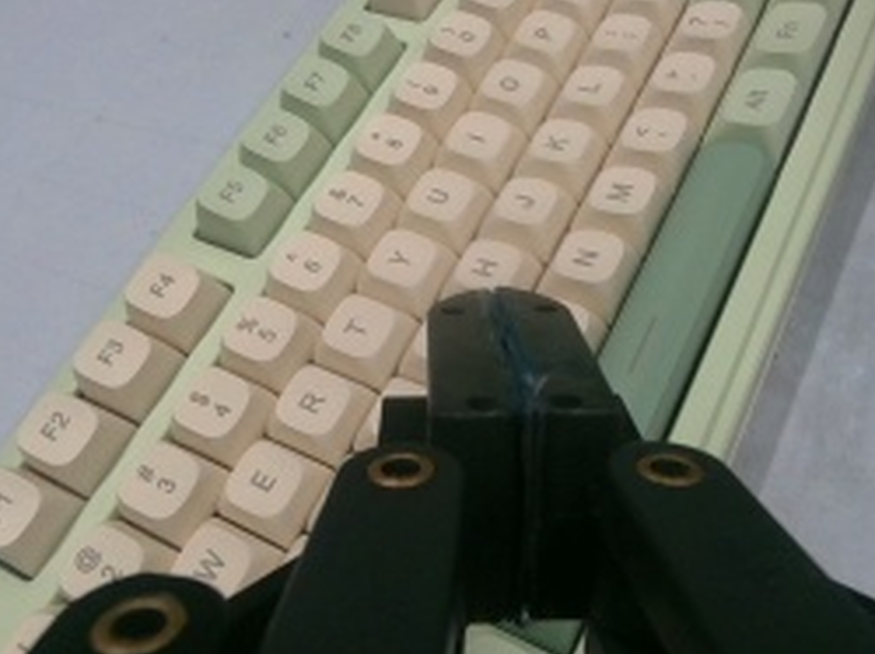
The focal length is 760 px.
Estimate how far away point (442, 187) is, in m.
0.174
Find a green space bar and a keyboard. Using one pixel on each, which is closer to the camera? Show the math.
Green space bar: at (677, 299), depth ≈ 15.2 cm
Keyboard: at (568, 141), depth ≈ 17.5 cm
Depths: 15.2 < 17.5
Answer: green space bar
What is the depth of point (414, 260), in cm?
16.6
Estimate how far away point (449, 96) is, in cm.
18.4
